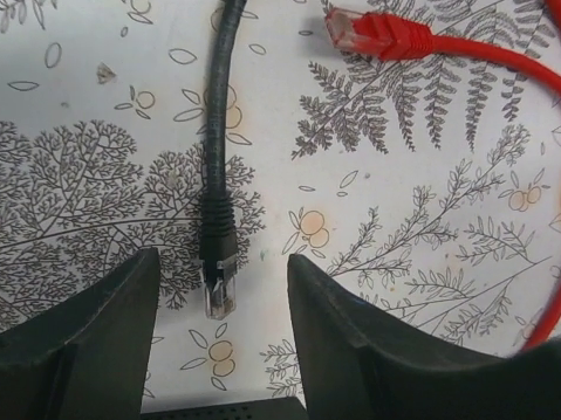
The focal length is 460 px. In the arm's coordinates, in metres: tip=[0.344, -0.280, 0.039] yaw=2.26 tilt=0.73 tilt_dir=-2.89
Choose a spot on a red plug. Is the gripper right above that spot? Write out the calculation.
Red plug: at (388, 36)
Where the gripper would land: (218, 259)
Offset right in the picture ≈ 0.056 m
Offset up in the picture ≈ 0.073 m
Picture right, in the arm's axes = (cos(yaw), sin(yaw)) = (cos(2.26), sin(2.26)) = (-0.636, 0.772)
Picture up, in the arm's axes = (-sin(yaw), cos(yaw)) = (-0.772, -0.636)
Move = offset right · picture right + offset up · picture up = 0.056 · (-0.636, 0.772) + 0.073 · (-0.772, -0.636) = (-0.092, -0.003) m
New position = tip + move = (0.344, -0.280) + (-0.092, -0.003) = (0.252, -0.283) m
Length of the move = √((-0.092)² + (-0.003)²) = 0.092 m
Lined up (within 0.02 m)? 0.092 ≥ 0.02, so no
